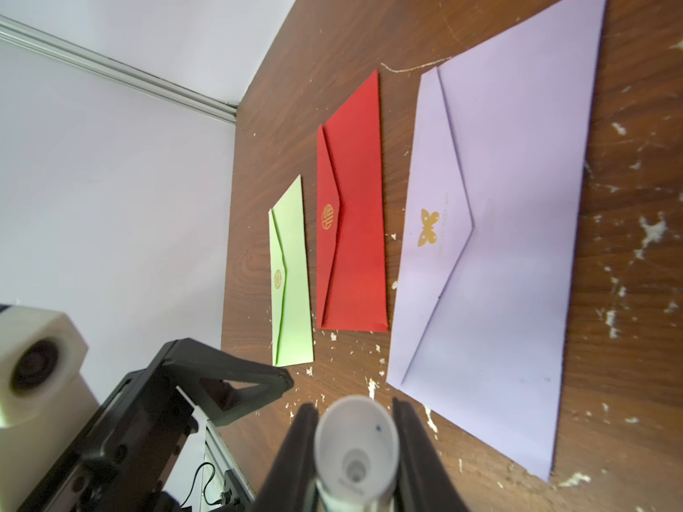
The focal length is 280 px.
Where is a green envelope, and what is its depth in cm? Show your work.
Location: (290, 283)
Edge pixels: (289, 186), (293, 365)
Span in the image = sqrt((293 - 289)^2 + (365 - 186)^2) = 179 px
Real span: about 25.3 cm
Distance from the camera = focal length * real span / span in the image = 280 * 25.3 / 179 = 39.6 cm
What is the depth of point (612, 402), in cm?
12.7
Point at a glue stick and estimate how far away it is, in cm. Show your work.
Location: (355, 443)
Edge pixels: (313, 452), (399, 455)
Span in the image = sqrt((399 - 313)^2 + (455 - 452)^2) = 86 px
Real span: about 2.1 cm
Distance from the camera = focal length * real span / span in the image = 280 * 2.1 / 86 = 6.8 cm
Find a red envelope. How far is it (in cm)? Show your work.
Location: (355, 222)
Edge pixels: (352, 94), (352, 330)
Span in the image = 330 - 94 = 236 px
Real span: about 25.4 cm
Distance from the camera = focal length * real span / span in the image = 280 * 25.4 / 236 = 30.1 cm
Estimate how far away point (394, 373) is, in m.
0.235
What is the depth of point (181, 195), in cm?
70.9
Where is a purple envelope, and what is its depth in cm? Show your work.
Location: (499, 243)
Edge pixels: (467, 432), (514, 26)
Span in the image = sqrt((514 - 467)^2 + (432 - 26)^2) = 409 px
Real span: about 25.0 cm
Distance from the camera = focal length * real span / span in the image = 280 * 25.0 / 409 = 17.1 cm
